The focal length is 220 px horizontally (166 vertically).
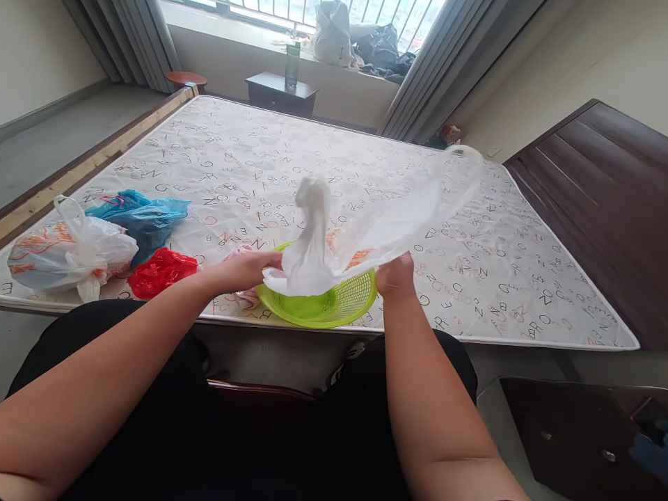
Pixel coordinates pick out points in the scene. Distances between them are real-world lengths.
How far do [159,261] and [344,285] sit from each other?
19.95 inches

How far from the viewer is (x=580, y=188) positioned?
118.5cm

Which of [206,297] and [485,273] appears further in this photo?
[485,273]

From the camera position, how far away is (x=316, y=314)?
0.605m

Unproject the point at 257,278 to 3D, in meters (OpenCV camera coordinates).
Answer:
(-0.115, 0.055, 0.316)

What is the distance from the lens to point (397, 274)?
0.376m

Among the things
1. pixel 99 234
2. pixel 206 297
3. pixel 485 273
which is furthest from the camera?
pixel 485 273

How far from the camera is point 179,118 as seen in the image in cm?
95.8

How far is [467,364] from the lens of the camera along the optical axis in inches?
16.13

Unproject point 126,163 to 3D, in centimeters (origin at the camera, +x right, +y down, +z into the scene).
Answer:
(-75.4, -41.8, 74.6)

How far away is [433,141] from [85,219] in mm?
2510

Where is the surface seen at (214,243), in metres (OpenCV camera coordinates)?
(-0.379, -0.029, 0.664)

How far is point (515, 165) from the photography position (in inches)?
60.28

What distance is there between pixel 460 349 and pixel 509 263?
0.785 metres

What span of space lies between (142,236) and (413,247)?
892 millimetres

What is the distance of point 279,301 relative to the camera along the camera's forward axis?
0.604 metres

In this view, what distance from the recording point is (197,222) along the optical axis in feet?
2.278

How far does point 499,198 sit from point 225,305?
1.586 m

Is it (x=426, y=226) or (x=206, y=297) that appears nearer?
(x=206, y=297)

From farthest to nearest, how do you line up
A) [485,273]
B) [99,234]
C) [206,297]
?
[485,273], [99,234], [206,297]

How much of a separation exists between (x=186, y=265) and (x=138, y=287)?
12.6 centimetres

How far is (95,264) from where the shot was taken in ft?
1.396
